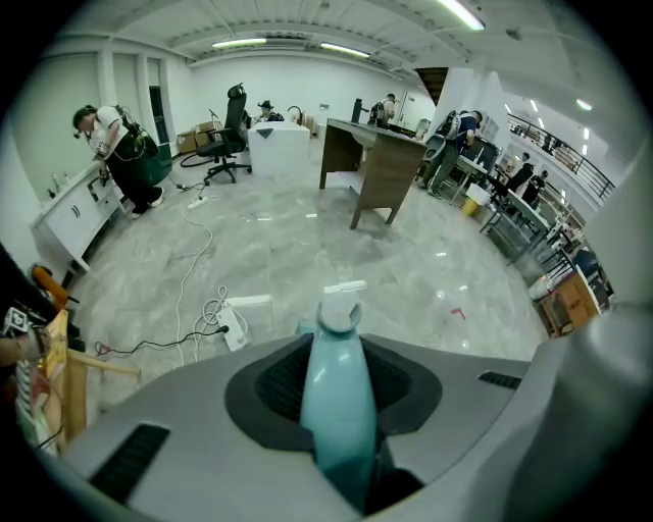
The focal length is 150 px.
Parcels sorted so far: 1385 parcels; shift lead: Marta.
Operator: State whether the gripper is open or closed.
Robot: The gripper looks closed, with its teal fingers together.
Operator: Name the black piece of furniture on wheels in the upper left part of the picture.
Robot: An office chair.
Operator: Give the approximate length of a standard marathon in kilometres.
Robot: A standard marathon is about 42.2 kilometres long.
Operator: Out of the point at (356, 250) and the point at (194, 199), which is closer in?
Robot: the point at (356, 250)
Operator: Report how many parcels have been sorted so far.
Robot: So far, 1385 parcels have been sorted.
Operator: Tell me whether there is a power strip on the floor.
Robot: Yes, a white power strip is lying on the floor.
